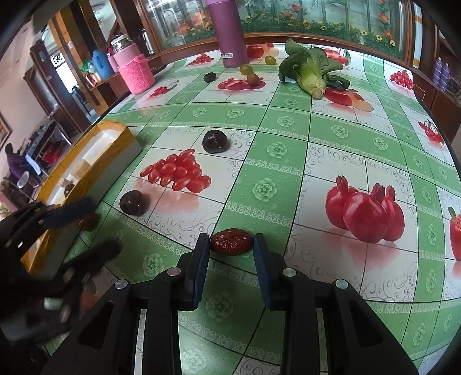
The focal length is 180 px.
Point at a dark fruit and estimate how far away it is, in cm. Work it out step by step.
Pixel: (215, 142)
Edges: (202, 143), (227, 139)
Span in the image = √((227 − 202)² + (143 − 139)²) = 25 px
Actual span ≈ 2.6 cm
Distance = focal length × actual span ÷ span in the image = 180 × 2.6 ÷ 25 = 18.7 cm
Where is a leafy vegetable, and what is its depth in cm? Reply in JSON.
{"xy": [306, 65], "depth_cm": 20.0}
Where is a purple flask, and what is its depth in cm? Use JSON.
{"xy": [236, 41], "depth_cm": 28.3}
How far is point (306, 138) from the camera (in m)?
0.173
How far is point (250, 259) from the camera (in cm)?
12.2
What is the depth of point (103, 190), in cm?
18.5
